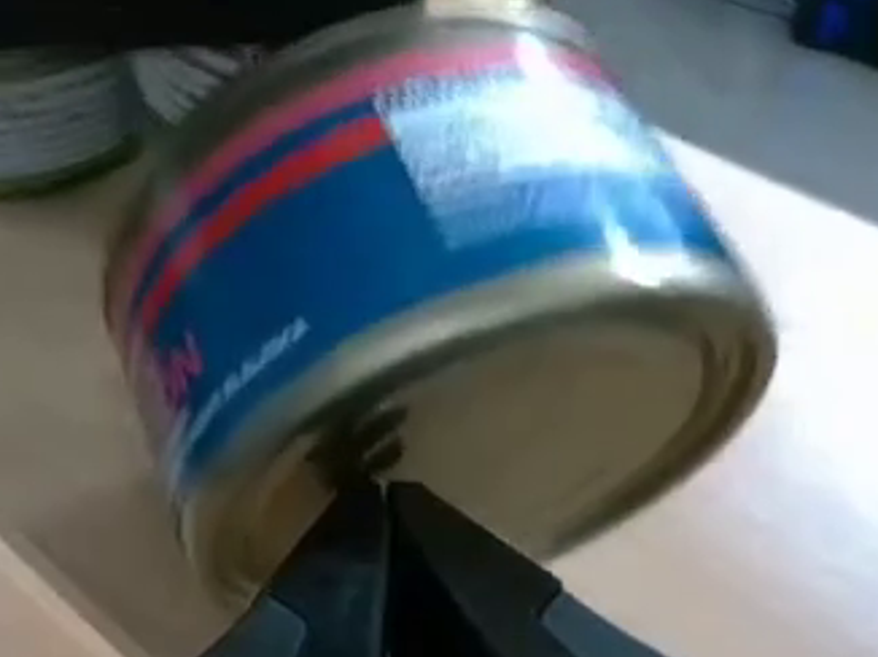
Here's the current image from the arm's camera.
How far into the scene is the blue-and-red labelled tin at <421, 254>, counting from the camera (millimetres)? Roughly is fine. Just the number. 90
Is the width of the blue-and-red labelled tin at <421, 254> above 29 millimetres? Yes
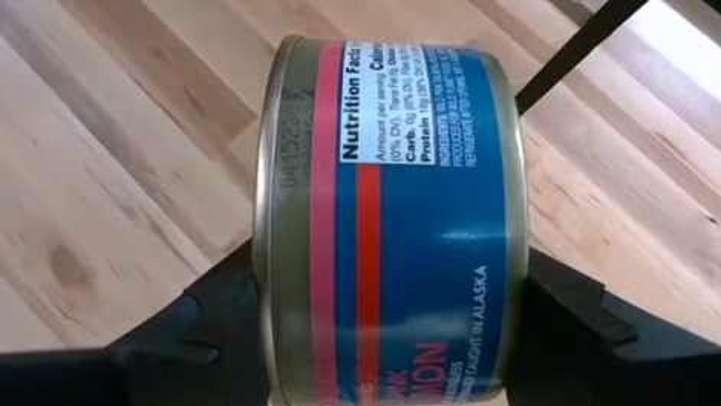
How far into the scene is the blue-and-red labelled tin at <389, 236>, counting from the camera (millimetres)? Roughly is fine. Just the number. 80
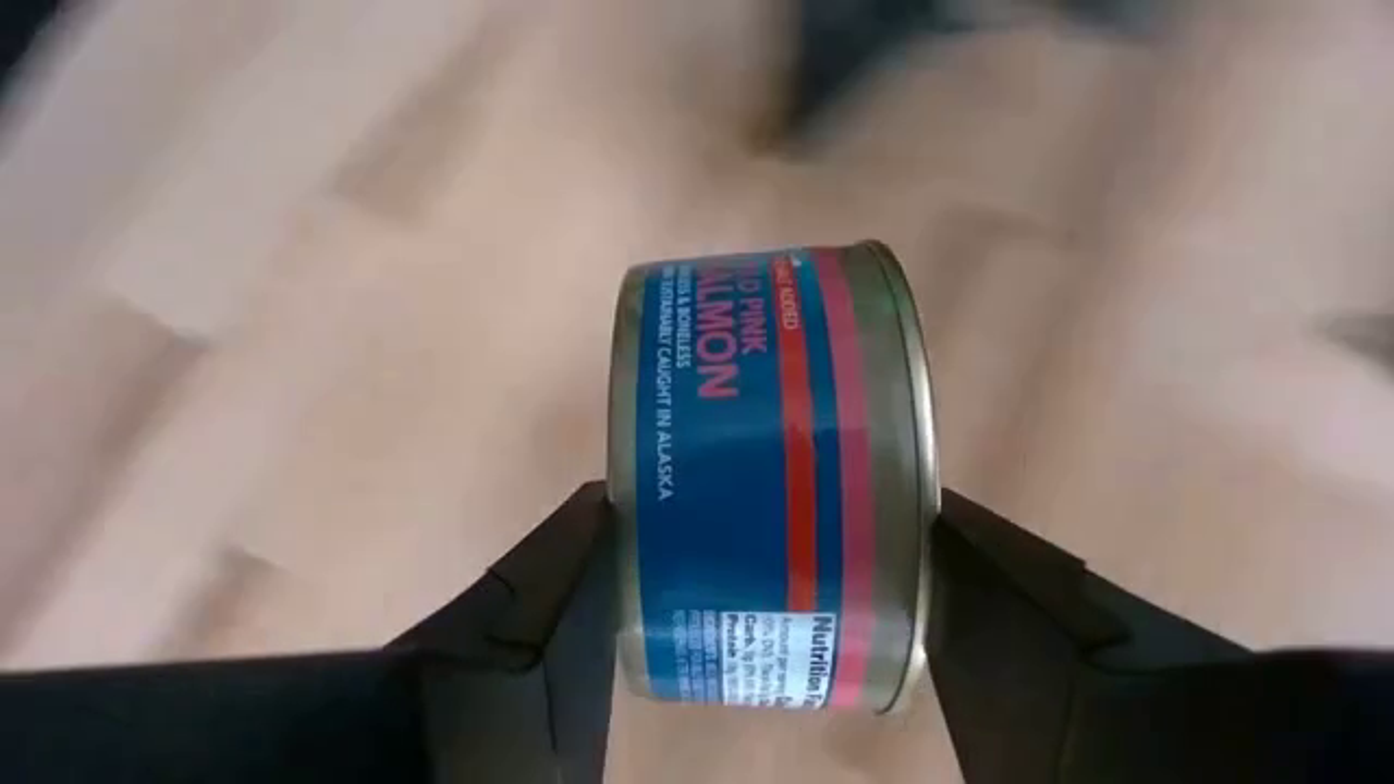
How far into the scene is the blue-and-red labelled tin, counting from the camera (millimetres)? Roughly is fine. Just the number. 89
